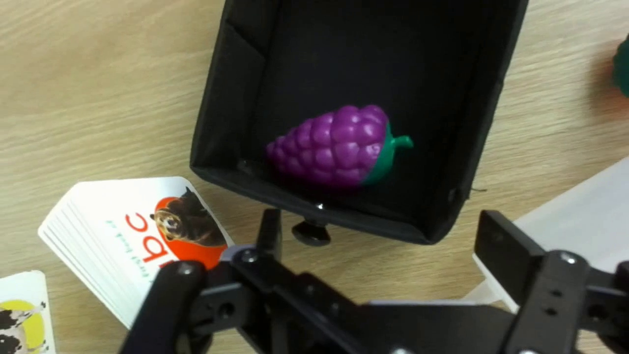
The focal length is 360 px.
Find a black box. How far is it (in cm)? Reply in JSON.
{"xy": [485, 108], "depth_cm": 16.0}
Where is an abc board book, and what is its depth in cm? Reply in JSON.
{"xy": [122, 221], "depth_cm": 17.6}
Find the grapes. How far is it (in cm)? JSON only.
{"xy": [334, 147], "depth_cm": 19.4}
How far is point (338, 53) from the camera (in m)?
0.232
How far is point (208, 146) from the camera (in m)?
0.203
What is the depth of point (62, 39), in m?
0.278
